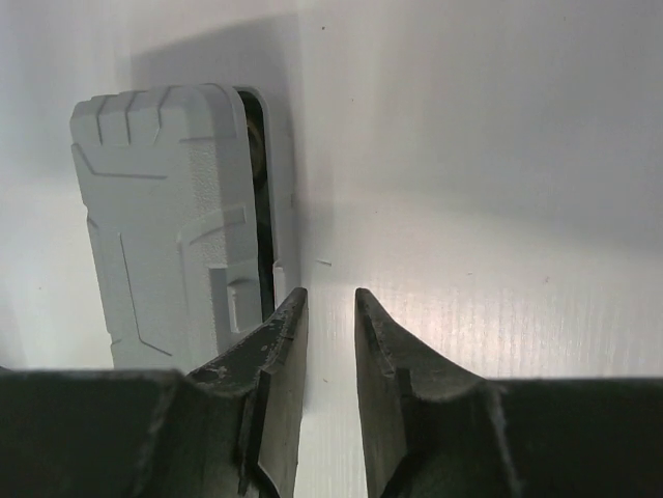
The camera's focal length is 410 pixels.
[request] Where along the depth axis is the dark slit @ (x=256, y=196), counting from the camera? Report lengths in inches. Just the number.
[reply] 7.8
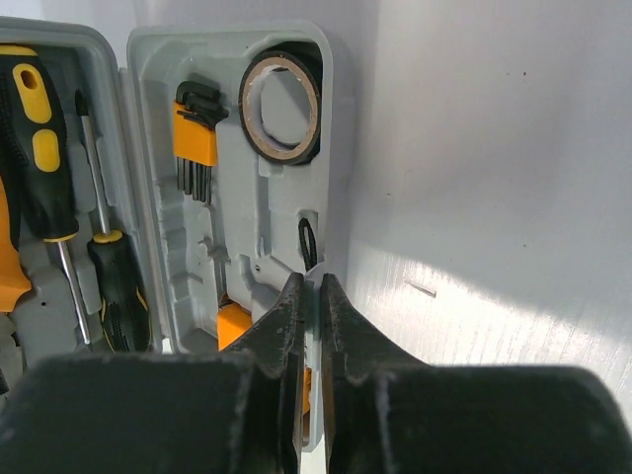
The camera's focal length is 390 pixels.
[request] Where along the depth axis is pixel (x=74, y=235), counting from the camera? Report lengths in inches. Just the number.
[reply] 8.1
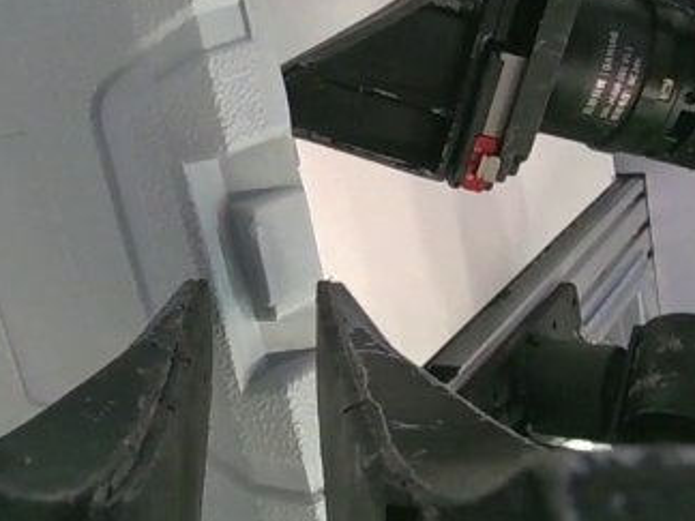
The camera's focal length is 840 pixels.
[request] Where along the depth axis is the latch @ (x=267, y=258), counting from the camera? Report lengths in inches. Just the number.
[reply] 5.9
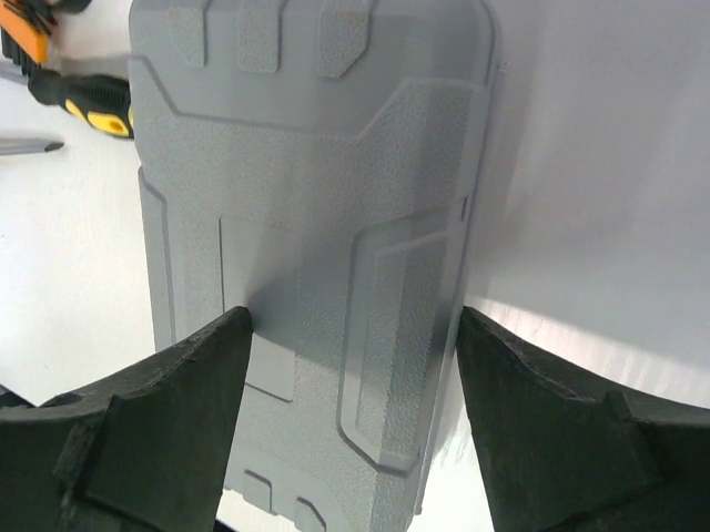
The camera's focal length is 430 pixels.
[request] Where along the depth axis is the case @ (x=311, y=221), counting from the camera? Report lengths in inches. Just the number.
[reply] 4.9
